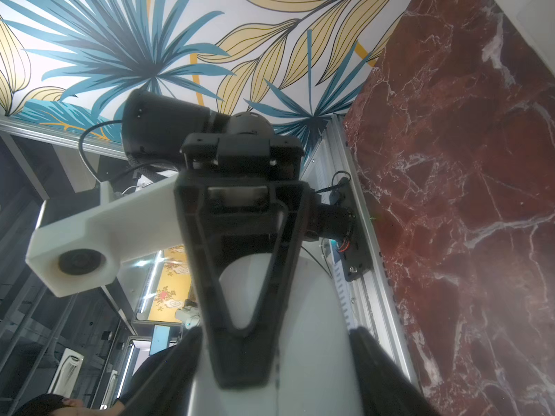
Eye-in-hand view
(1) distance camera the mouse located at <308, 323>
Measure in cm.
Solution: Its depth is about 8 cm.
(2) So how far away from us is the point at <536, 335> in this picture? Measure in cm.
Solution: It's 19 cm away.
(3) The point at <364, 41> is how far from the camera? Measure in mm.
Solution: About 508 mm from the camera.
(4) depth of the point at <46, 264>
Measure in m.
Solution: The depth is 0.13 m.
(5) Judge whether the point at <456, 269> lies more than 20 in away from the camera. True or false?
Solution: false
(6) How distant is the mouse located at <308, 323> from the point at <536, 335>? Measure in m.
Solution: Just about 0.24 m.
